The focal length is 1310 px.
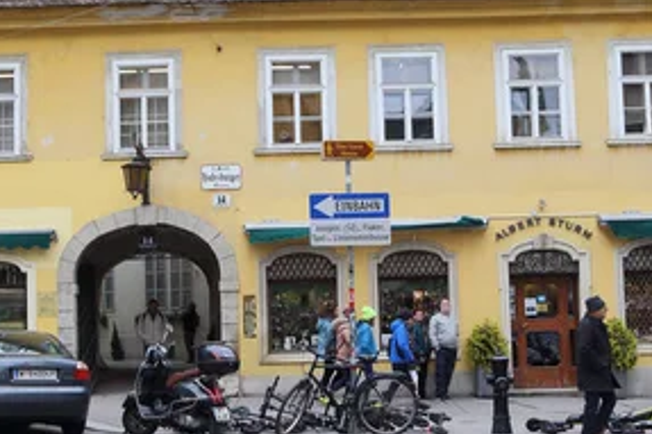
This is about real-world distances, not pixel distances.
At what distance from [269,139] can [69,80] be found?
3.63 metres

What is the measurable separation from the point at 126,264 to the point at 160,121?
1483 centimetres

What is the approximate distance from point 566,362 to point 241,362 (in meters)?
5.56

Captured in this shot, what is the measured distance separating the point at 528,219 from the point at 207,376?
811 centimetres

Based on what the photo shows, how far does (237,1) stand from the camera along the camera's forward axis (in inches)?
881

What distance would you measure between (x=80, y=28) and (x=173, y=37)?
1621mm

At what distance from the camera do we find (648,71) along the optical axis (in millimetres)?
22879

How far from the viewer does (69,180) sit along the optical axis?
22.5m

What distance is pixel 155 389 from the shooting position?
16.3 meters

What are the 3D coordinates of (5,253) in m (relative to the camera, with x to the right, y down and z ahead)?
(-5.48, 0.62, 22.34)

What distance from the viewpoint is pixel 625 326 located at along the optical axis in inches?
876

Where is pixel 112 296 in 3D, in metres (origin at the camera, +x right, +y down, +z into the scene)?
(-6.11, 2.27, 37.45)

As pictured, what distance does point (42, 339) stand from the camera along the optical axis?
17127mm

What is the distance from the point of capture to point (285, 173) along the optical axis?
22482mm

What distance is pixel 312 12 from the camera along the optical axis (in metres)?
22.6

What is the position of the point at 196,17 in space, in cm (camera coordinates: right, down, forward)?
(-224, -346, 2260)

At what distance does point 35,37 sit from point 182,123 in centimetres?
301

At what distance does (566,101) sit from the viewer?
74.6 feet
